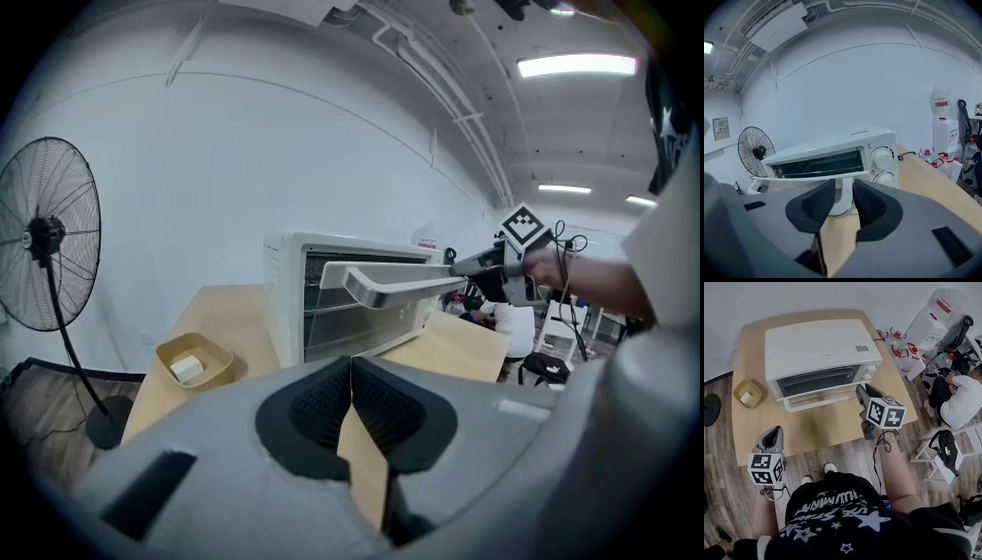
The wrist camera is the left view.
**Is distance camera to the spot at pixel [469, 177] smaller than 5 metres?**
Yes.

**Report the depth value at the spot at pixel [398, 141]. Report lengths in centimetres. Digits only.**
138.4

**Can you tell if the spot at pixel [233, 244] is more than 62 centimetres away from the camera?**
Yes.

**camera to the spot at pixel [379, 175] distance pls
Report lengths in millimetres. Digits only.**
1331

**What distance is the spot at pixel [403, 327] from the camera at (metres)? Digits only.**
0.416

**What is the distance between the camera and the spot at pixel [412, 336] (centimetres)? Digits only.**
48.5

